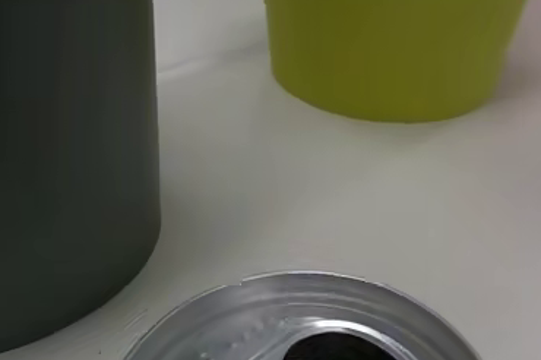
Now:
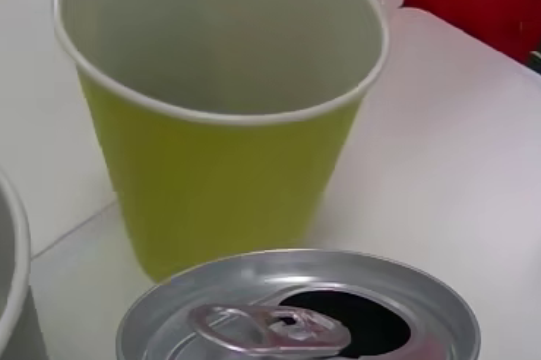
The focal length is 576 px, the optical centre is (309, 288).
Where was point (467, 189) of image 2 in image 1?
out of view
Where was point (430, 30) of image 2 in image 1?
out of view
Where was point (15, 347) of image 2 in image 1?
out of view
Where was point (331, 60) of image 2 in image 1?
out of view
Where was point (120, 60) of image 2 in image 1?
out of view
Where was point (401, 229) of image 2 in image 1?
out of view
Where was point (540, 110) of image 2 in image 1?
out of view
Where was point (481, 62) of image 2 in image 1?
out of view
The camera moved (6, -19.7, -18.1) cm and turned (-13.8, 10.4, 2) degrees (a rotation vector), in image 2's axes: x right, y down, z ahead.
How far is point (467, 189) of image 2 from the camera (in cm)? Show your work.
Match in image 1: out of view, so can't triangulate
Depth by eye ≈ 62.5 cm
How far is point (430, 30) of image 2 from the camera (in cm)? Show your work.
Match in image 1: out of view, so can't triangulate
Depth by eye ≈ 78.5 cm
